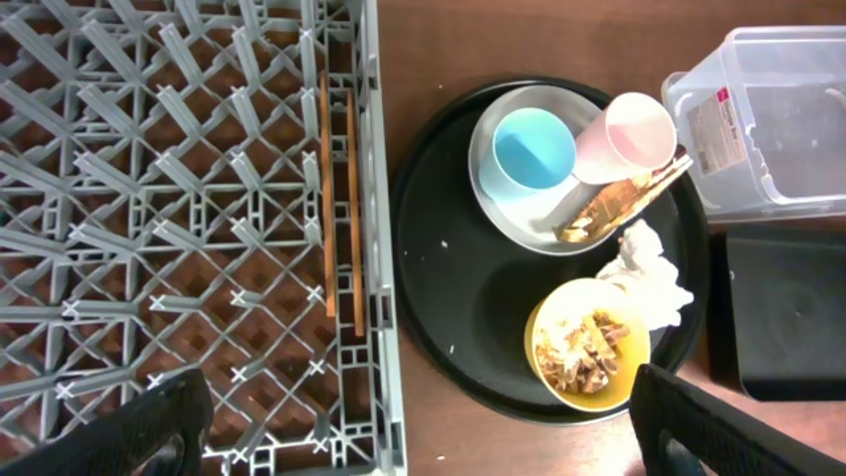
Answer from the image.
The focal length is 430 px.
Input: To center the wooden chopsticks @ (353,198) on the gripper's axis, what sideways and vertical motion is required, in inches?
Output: 2.6 left, 2.9 down
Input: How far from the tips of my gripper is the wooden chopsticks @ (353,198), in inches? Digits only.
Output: 12.8
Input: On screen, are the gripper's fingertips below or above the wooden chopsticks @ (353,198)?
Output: below
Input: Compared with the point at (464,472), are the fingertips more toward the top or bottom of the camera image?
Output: top
